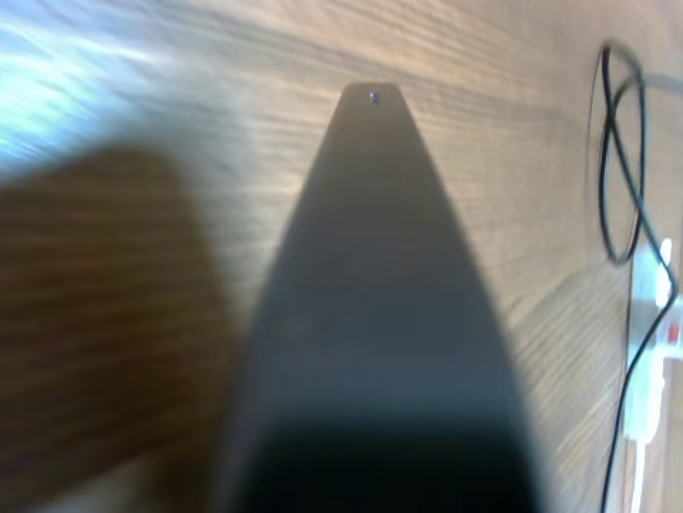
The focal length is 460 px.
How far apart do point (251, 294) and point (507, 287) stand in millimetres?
149

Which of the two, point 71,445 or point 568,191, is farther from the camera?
point 568,191

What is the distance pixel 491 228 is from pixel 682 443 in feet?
2.732

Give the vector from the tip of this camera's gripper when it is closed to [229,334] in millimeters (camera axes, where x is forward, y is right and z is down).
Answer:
(15, -31, -16)

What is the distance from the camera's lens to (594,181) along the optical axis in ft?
1.037

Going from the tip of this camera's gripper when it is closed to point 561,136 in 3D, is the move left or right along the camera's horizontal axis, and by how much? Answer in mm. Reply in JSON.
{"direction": "right", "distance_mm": 123}

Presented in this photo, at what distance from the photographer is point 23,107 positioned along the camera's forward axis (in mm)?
78

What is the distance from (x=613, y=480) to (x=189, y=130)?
523 millimetres

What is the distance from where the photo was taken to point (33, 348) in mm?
82

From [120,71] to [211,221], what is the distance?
33 mm

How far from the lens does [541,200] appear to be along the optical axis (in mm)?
246

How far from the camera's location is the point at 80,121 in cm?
8.4

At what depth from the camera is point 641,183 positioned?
430 mm

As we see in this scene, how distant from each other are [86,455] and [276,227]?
2.41 inches

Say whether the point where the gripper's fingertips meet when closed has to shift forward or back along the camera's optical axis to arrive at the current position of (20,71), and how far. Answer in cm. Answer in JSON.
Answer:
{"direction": "back", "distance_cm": 1.7}

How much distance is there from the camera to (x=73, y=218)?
0.085m

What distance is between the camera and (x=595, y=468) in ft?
1.275

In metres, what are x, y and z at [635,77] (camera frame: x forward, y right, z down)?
(0.381, 0.255, -0.155)

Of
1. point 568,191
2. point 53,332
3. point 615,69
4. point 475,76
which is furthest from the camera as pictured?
point 615,69

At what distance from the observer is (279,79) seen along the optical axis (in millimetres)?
115

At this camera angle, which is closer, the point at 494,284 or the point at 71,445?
the point at 71,445

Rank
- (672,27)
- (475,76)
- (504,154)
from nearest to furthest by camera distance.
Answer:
(475,76) < (504,154) < (672,27)

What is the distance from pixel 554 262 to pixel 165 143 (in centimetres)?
23.9

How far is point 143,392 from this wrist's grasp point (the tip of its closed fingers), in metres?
0.046

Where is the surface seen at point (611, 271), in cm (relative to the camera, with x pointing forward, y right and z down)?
(37.5, 22.8, 1.3)

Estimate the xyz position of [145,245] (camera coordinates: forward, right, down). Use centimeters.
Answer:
(9.4, -3.9, -0.2)

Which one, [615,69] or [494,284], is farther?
[615,69]
